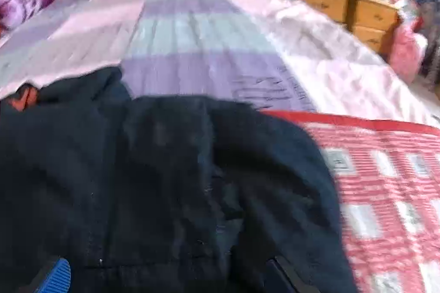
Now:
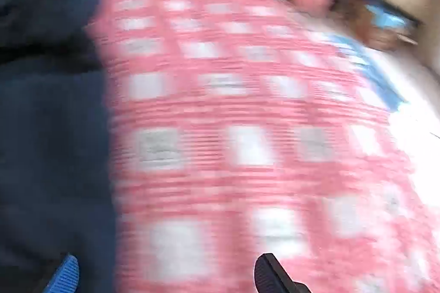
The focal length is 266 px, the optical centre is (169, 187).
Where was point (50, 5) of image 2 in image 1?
[302, 251]
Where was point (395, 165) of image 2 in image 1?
out of view
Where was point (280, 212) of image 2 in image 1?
out of view
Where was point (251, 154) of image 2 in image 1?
out of view
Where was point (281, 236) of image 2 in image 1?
out of view
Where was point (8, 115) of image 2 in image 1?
out of view
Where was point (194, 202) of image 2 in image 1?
out of view
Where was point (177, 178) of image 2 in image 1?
out of view
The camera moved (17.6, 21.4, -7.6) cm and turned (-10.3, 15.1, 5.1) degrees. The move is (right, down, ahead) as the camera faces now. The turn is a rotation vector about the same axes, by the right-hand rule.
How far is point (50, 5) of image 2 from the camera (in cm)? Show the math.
Same point in image 1: (302, 251)
Lens distortion: too large to triangulate
Depth by eye ≈ 22.9 cm
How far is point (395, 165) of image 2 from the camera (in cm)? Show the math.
Same point in image 1: out of view, so can't triangulate
Depth by eye ≈ 24.7 cm
